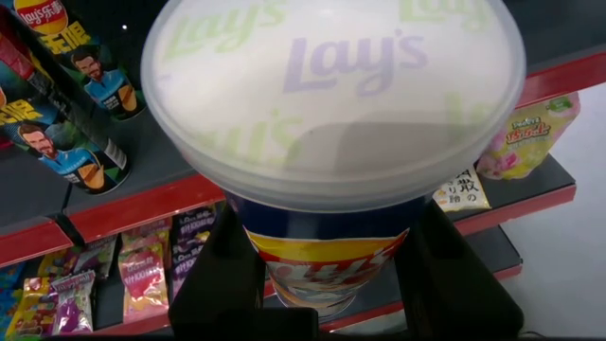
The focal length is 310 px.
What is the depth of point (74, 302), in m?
0.73
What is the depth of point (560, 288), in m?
1.06
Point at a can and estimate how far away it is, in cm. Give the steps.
Location: (44, 124)
Edges: (8, 137), (61, 94)
Size in pixels = sqrt((61 - 8)^2 + (137 - 94)^2) = 68 px
Real size ≈ 6.5 cm
Distance from the camera = focal length * real size / size in pixels = 310 * 6.5 / 68 = 29.6 cm
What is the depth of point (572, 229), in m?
1.14
